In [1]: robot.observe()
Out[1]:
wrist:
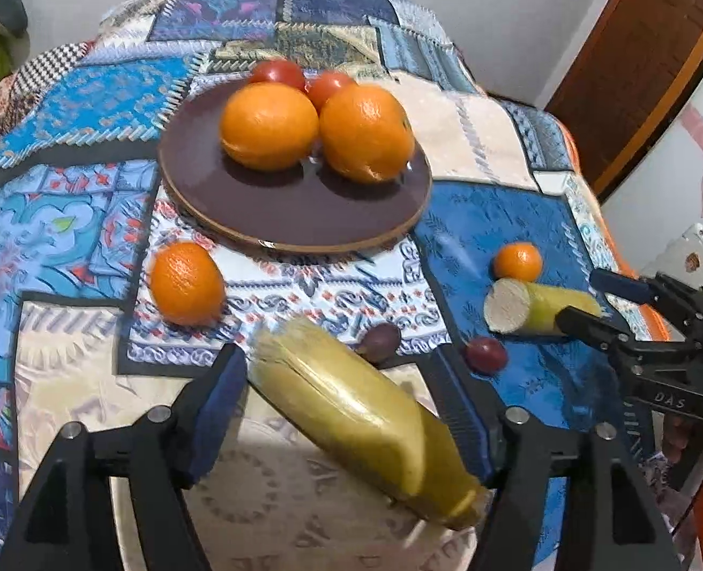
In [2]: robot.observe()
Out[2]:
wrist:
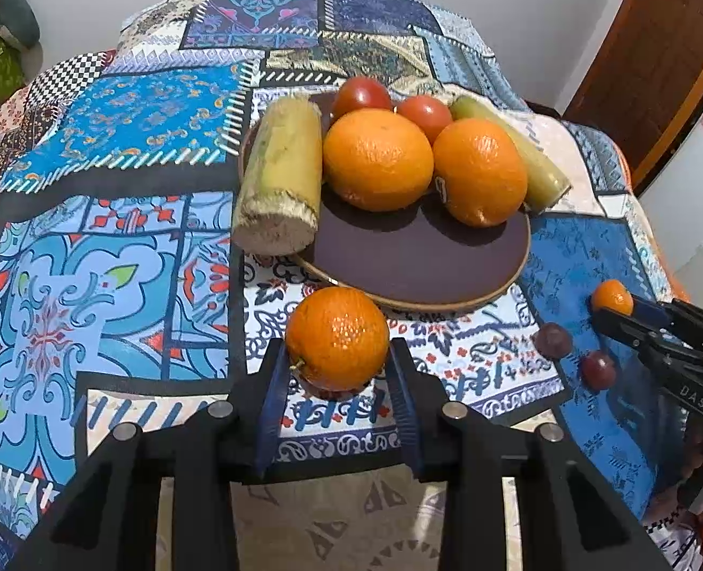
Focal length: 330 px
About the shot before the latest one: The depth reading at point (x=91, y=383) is 0.10 metres.
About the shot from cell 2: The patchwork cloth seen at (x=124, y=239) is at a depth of 0.14 metres.
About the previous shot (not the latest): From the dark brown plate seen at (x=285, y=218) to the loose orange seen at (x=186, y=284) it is 0.08 metres.
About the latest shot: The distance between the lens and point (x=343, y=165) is 0.16 metres.
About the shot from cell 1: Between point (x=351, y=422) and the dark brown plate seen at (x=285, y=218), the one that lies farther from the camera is the dark brown plate seen at (x=285, y=218).
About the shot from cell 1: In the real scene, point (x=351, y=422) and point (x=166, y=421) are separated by 0.06 metres, point to point.
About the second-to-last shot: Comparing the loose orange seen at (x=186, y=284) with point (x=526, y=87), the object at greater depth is point (x=526, y=87).
